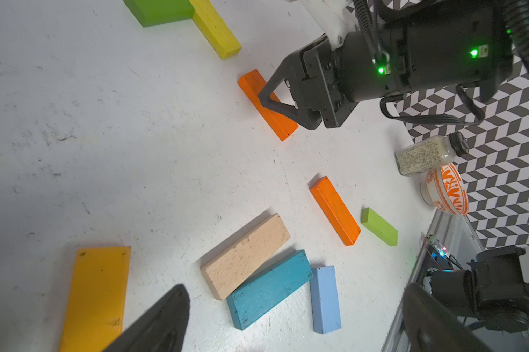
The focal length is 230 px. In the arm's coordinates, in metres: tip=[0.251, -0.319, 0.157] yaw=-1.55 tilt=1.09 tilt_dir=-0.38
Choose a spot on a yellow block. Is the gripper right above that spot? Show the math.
Yellow block: pixel (220, 37)
Spot straight below the gripper: (185, 288)
Gap right in the picture ≈ -0.015 m, ignoring height (the point only appears right of the landing spot because of the viewpoint)
Gap up in the picture ≈ 0.249 m
Picture right, in the arm's axes = (cos(yaw), sin(yaw)) = (cos(-1.55), sin(-1.55)) = (0.021, -1.000)
Picture up, in the arm's axes = (-sin(yaw), cos(yaw)) = (1.000, 0.021)
Move = gap right × picture right + gap up × picture up = -0.015 × (0.021, -1.000) + 0.249 × (1.000, 0.021) = (0.249, 0.020) m
Goal = tip + move = (0.251, -0.319) + (0.249, 0.020) = (0.500, -0.299) m
Length of the move = √(0.249² + 0.020²) = 0.250 m
Lined up (within 0.02 m)? 0.250 ≥ 0.02, so no
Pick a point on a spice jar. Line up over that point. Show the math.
Spice jar: pixel (434, 152)
Spot straight below the gripper: (185, 288)
Gap right in the picture ≈ 0.373 m
Gap up in the picture ≈ 0.202 m
Picture right, in the arm's axes = (cos(yaw), sin(yaw)) = (cos(-1.55), sin(-1.55)) = (0.021, -1.000)
Picture up, in the arm's axes = (-sin(yaw), cos(yaw)) = (1.000, 0.021)
Move = gap right × picture right + gap up × picture up = 0.373 × (0.021, -1.000) + 0.202 × (1.000, 0.021) = (0.210, -0.369) m
Goal = tip + move = (0.251, -0.319) + (0.210, -0.369) = (0.461, -0.688) m
Length of the move = √(0.210² + (-0.369)²) = 0.425 m
Lined up already (within 0.02 m)? 0.425 ≥ 0.02, so no
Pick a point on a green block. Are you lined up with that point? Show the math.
Green block: pixel (157, 5)
Spot straight below the gripper: (185, 288)
Gap right in the picture ≈ -0.083 m
Gap up in the picture ≈ 0.243 m
Picture right, in the arm's axes = (cos(yaw), sin(yaw)) = (cos(-1.55), sin(-1.55)) = (0.021, -1.000)
Picture up, in the arm's axes = (-sin(yaw), cos(yaw)) = (1.000, 0.021)
Move = gap right × picture right + gap up × picture up = -0.083 × (0.021, -1.000) + 0.243 × (1.000, 0.021) = (0.241, 0.088) m
Goal = tip + move = (0.251, -0.319) + (0.241, 0.088) = (0.492, -0.231) m
Length of the move = √(0.241² + 0.088²) = 0.257 m
Lined up (within 0.02 m)? 0.257 ≥ 0.02, so no
